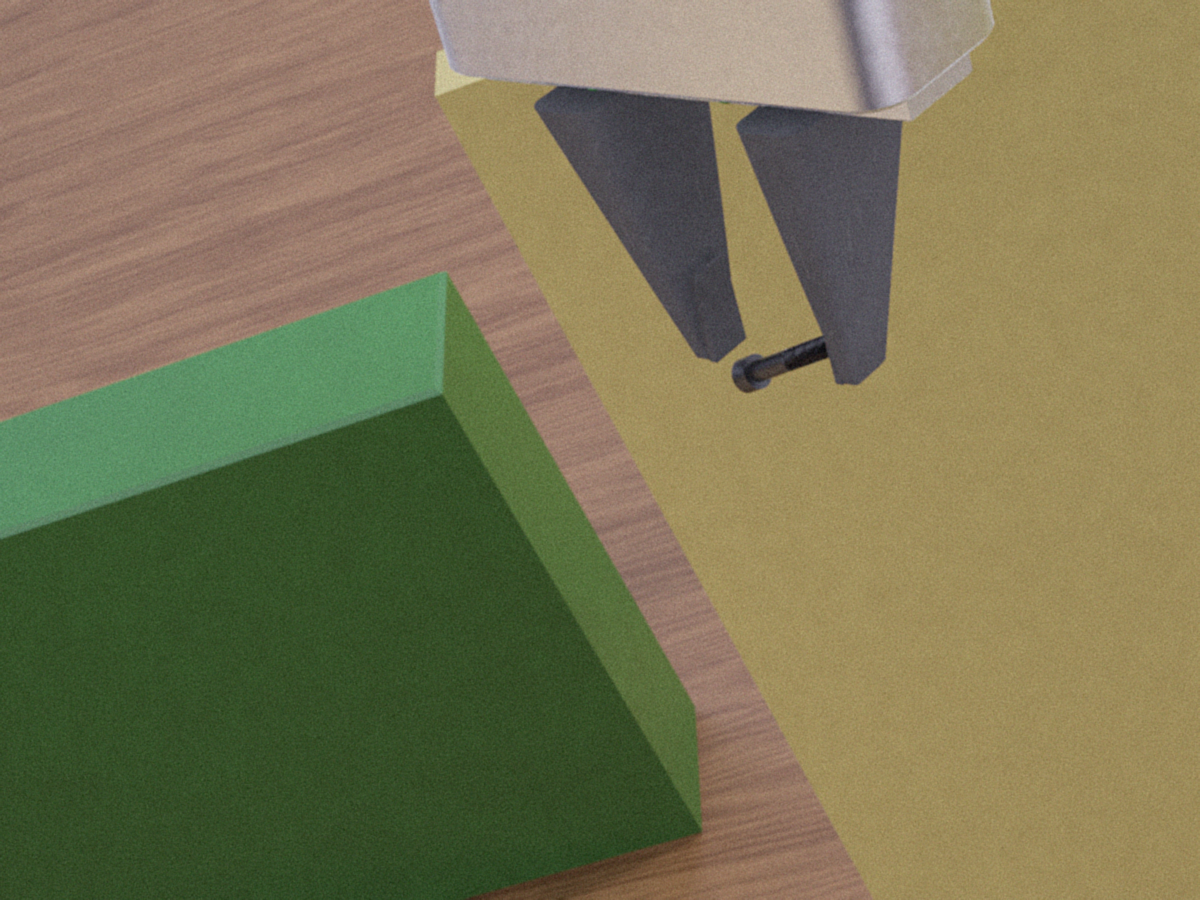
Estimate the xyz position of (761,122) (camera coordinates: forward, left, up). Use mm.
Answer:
(541, -31, 62)

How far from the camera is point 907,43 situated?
1.681ft

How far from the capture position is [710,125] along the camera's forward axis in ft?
1.949

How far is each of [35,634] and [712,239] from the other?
1.475m

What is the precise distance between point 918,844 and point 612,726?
3.793 feet

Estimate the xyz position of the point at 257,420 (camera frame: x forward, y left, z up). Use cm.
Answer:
(191.5, 23.0, 2.0)

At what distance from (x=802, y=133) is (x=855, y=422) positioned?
27.9 centimetres

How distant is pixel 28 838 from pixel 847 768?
4.461 feet

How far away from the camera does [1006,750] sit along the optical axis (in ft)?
2.942

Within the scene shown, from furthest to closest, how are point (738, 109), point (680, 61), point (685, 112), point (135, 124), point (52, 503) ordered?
point (135, 124) → point (52, 503) → point (738, 109) → point (685, 112) → point (680, 61)

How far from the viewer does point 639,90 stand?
0.550 meters

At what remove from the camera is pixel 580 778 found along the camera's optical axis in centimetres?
211.3

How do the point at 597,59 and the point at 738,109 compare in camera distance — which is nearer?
the point at 597,59

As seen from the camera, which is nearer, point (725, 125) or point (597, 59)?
point (597, 59)

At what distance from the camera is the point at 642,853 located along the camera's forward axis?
2169 mm

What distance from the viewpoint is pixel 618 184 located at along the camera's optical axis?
1.895 ft

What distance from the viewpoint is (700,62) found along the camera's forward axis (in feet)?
1.756

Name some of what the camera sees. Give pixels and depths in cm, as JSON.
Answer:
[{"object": "bolt", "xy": [776, 364], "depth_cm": 59.7}]
